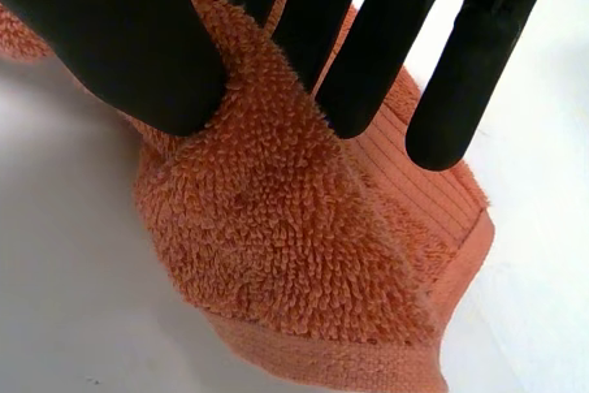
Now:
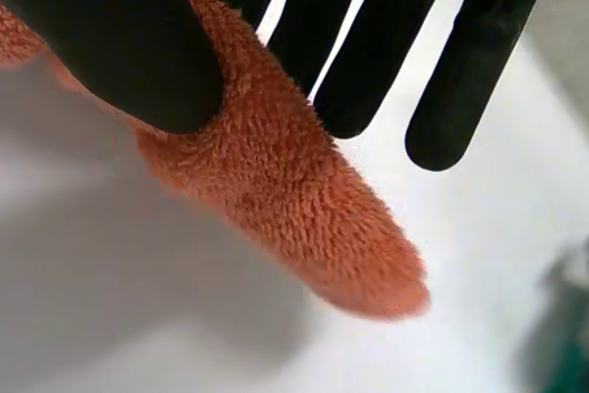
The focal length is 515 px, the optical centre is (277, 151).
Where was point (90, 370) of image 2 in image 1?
hidden
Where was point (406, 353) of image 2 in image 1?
[588, 321]
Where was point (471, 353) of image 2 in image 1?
out of view
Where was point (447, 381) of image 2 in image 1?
out of view
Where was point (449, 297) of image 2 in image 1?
out of view
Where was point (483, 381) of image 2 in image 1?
out of view
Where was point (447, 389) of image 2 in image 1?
out of view
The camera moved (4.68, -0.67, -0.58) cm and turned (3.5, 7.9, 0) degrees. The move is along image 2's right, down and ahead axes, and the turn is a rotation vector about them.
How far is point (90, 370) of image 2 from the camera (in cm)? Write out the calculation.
Match in image 1: hidden, so can't triangulate
Estimated depth ≈ 16.8 cm
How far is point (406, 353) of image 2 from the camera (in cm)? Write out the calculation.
Match in image 1: (588, 321)
Lens distortion: small
With the camera's turn undone = (588, 321) rotated by (-3.5, -7.9, 0) degrees = (503, 343)
Shift in x = 503 − 406 = 97 px
Pixels from centre = 503 − 277 = 226 px
Depth = (focal length × move right − pixels from centre × move ahead) / shift = (515 × 4.68 − 226 × (-0.58)) / 97 = (2410.2 − (-131.08)) / 97 = 2541.28 / 97 = 26.2 cm
